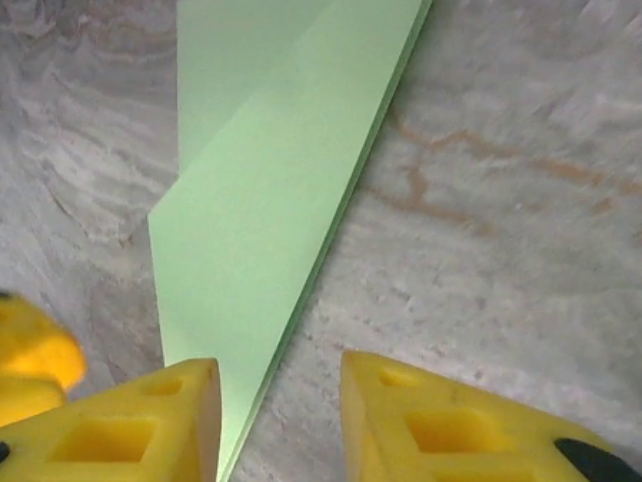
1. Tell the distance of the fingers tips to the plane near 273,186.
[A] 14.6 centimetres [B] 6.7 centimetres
[B] 6.7 centimetres
